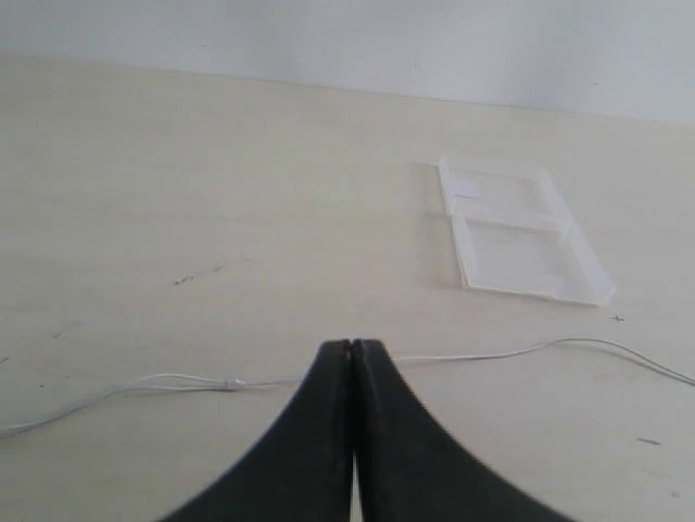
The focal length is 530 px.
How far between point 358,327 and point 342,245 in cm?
8.9

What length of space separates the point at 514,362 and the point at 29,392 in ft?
0.950

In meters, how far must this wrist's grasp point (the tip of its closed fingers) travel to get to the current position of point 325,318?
0.245

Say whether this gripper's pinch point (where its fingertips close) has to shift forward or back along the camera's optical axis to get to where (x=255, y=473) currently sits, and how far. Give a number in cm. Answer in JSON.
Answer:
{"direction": "back", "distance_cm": 5.1}

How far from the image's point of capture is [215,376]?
0.312 meters

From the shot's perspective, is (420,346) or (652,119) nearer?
(420,346)

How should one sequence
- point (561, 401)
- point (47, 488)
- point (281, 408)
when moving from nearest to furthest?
point (47, 488) → point (281, 408) → point (561, 401)

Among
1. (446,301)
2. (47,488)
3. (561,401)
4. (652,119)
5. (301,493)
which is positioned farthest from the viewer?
(652,119)

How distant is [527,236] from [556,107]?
0.340 meters

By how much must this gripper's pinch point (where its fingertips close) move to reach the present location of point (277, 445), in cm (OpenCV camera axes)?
(-1.1, -0.2, -4.4)

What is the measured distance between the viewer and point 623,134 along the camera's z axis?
712 millimetres

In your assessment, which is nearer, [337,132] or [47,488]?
[47,488]

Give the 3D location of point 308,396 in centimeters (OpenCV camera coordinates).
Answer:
(-0.6, 2.7, 9.0)

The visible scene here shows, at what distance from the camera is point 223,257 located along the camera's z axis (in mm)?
395

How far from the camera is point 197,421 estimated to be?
28.9 centimetres

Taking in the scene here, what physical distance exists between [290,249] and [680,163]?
527 mm

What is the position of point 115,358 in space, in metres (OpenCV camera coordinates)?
(-0.133, 0.070, 0.312)

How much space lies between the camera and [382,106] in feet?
2.168

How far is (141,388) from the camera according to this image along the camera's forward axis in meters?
0.299

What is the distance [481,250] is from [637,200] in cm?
22.9

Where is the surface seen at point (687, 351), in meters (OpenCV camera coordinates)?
(0.250, 0.084, 0.395)

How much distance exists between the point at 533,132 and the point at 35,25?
0.588 m

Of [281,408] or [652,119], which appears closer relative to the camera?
[281,408]

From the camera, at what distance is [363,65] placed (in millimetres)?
667

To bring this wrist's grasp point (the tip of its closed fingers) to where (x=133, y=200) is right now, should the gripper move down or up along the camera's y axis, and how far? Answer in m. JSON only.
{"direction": "up", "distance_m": 0.061}

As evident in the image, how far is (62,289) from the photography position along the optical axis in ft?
1.136

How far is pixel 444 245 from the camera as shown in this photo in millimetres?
452
